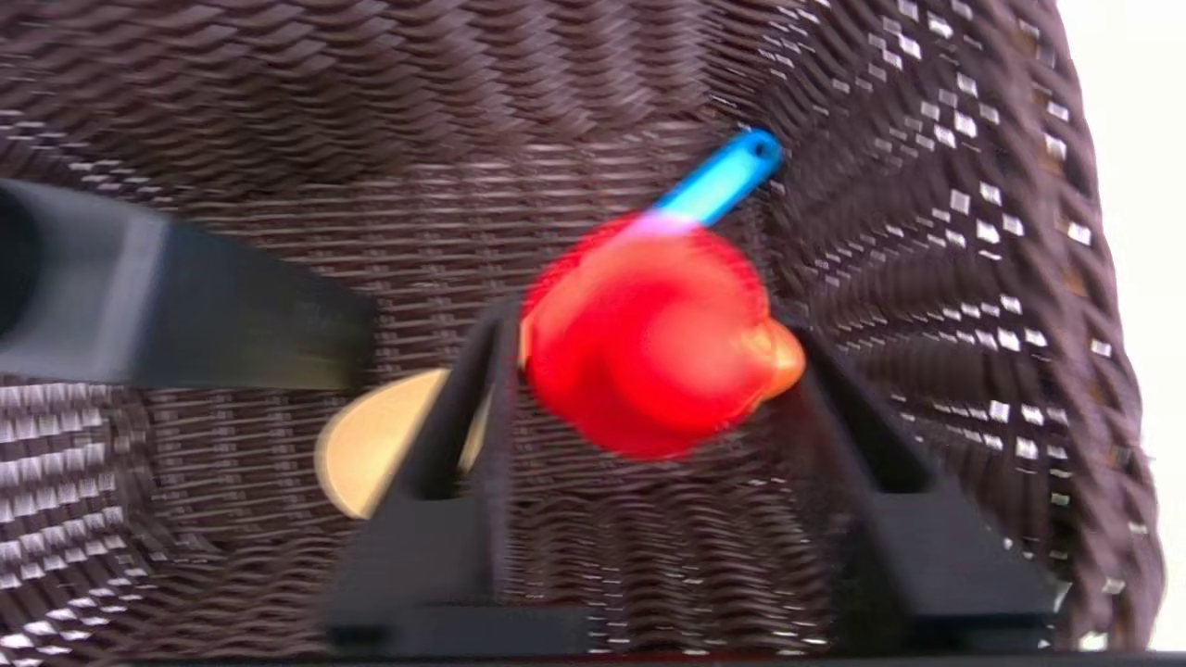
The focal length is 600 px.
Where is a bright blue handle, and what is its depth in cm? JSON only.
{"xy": [718, 181], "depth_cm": 19.3}
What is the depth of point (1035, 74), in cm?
11.6
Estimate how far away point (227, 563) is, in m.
0.20
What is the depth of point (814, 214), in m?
0.18
